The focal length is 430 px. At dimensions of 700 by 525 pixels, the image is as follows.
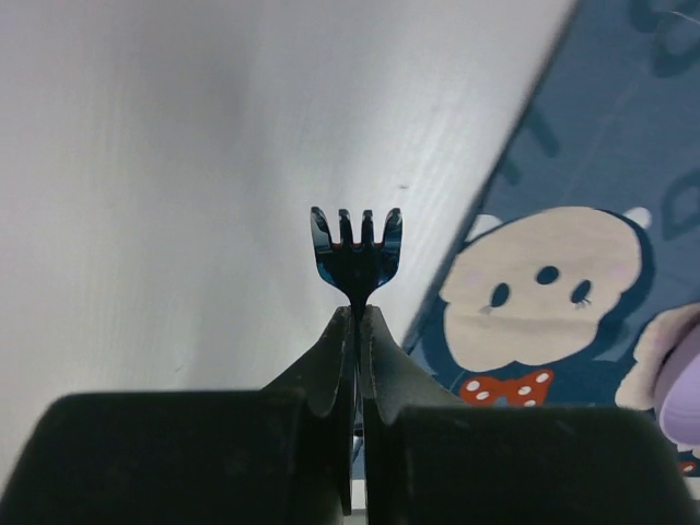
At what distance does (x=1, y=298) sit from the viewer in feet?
0.68

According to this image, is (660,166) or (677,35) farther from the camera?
(660,166)

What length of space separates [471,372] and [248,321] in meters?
0.16

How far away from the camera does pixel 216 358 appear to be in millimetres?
252

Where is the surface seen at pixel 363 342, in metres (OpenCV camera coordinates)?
(0.002, 0.020, 0.108)

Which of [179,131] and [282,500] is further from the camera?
[179,131]

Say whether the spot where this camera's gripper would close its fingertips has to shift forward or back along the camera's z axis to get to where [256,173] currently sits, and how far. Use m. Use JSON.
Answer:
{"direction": "forward", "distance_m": 0.046}

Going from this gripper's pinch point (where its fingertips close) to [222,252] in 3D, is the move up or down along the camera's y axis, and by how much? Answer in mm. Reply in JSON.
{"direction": "up", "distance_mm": 25}

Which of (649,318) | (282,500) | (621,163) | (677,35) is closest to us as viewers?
(282,500)

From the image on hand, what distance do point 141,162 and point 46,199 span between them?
0.04 metres

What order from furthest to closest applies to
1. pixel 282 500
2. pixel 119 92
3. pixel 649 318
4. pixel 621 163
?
pixel 649 318 > pixel 621 163 > pixel 119 92 > pixel 282 500

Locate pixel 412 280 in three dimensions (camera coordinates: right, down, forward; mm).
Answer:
(33, 10, 246)

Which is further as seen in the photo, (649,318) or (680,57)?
(649,318)

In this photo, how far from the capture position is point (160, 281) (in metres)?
0.22

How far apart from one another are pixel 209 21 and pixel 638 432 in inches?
7.18

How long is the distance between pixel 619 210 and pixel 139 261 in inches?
10.36

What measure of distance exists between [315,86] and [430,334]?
6.40 inches

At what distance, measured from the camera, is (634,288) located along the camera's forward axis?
0.923 feet

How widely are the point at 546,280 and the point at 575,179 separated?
65 mm

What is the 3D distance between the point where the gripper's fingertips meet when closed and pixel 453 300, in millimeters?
123

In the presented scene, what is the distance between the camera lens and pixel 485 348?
28.8 cm

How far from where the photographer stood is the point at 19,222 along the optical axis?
18.8 centimetres

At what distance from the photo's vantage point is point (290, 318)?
246 millimetres

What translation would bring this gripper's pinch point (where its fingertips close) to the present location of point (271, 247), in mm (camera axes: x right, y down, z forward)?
(-44, -27, 69)

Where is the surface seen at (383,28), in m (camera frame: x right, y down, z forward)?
(0.011, -0.095, 0.172)

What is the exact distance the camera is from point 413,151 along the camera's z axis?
0.667 ft

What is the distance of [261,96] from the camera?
17.8cm
